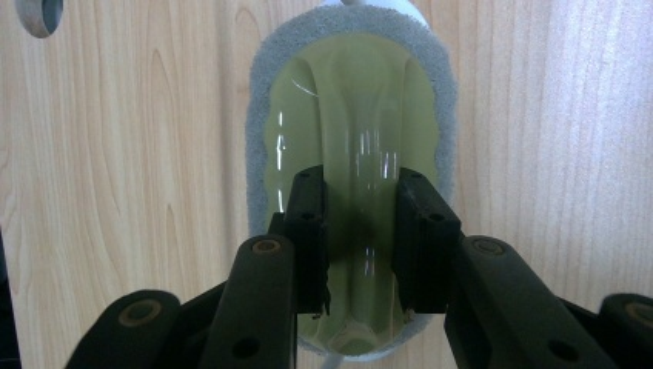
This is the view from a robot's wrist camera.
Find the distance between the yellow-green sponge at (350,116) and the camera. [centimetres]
Around 9.3cm
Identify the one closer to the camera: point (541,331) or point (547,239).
Point (541,331)
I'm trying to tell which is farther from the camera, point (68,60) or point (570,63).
Point (68,60)
